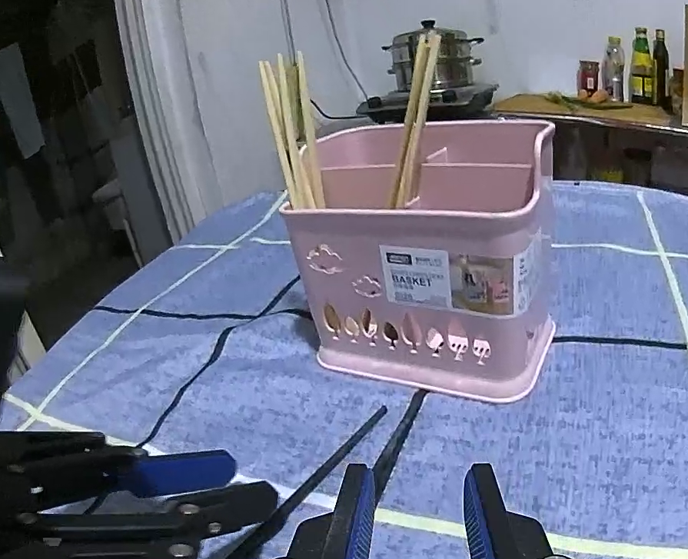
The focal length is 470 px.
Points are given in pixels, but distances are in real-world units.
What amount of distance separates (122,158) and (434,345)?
1.918m

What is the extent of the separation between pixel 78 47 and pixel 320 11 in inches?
78.79

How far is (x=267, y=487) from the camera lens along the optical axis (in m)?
0.185

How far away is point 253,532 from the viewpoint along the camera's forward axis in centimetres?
20.2

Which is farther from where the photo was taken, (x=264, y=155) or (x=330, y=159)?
(x=264, y=155)

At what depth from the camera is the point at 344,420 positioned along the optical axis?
26.0cm

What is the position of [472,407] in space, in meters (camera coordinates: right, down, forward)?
(0.070, 0.070, 0.245)

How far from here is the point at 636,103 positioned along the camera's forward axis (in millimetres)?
1172

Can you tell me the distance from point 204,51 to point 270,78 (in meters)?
1.072

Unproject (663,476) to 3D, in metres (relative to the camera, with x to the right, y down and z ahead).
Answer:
(0.148, 0.088, 0.170)

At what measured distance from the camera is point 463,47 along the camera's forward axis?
1.232m

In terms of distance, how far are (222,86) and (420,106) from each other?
3.753 feet

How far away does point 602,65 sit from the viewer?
1.233 m

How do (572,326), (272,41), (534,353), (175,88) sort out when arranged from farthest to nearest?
(272,41), (175,88), (572,326), (534,353)

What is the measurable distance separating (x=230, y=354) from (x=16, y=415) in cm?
23.0

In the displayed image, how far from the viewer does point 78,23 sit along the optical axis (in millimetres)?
2363

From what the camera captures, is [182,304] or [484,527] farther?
[182,304]

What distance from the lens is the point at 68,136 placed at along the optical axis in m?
2.870

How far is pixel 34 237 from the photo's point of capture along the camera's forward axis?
9.761 ft

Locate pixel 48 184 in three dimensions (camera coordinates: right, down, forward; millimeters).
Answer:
(-2239, -799, 3020)

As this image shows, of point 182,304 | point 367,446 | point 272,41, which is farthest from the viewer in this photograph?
point 272,41

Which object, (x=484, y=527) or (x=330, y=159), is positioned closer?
(x=484, y=527)

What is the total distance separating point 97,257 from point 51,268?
39.5 centimetres
